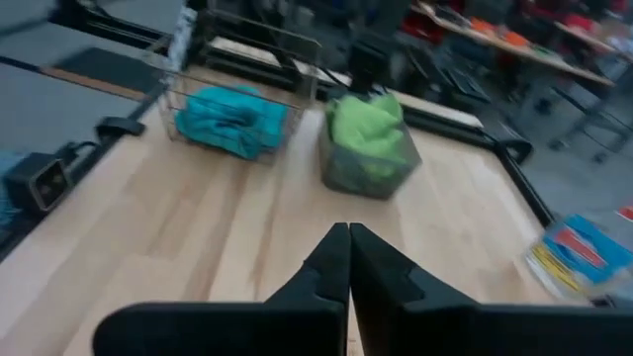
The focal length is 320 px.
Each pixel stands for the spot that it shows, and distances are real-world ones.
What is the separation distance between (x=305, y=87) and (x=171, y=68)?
0.263m

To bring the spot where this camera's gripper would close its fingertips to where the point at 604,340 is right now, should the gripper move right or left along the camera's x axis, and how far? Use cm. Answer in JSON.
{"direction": "right", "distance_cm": 2.2}

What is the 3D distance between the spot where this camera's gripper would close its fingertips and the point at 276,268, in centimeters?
27.7

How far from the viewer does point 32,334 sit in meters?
0.258

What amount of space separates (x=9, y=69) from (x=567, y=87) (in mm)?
4716

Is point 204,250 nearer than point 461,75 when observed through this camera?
Yes

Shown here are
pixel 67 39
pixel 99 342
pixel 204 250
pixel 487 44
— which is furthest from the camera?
pixel 487 44

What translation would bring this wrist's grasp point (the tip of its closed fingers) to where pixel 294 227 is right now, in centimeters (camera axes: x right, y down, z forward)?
(-4.3, 4.4, 30.8)

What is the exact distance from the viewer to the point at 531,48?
9.130 feet

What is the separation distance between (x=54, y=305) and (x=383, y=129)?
45.4cm

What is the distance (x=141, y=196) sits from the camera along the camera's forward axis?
38.6cm

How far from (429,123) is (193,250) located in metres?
0.593

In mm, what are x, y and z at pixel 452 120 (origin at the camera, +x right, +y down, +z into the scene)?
(330, -147, 794)

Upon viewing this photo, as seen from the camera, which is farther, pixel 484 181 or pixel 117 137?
pixel 484 181

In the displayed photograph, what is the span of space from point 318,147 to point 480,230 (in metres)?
0.303

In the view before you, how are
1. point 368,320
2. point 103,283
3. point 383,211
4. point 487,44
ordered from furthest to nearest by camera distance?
point 487,44
point 383,211
point 103,283
point 368,320

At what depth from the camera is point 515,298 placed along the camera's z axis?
439 mm

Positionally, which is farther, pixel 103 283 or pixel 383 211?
pixel 383 211

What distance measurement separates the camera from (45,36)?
217.8 cm

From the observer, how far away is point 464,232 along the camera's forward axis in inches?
20.14

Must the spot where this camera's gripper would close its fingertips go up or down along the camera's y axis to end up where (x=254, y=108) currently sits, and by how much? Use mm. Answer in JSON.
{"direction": "up", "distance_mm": 121}

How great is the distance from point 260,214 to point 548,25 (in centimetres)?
404.9

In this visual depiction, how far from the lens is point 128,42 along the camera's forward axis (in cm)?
65.2

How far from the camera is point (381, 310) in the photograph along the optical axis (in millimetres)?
68

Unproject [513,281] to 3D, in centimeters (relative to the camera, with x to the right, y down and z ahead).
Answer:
(28.2, 14.8, 46.2)

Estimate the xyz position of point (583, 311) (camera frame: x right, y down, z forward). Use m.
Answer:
(0.030, 0.015, 0.036)

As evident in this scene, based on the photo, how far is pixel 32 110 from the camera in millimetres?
1632
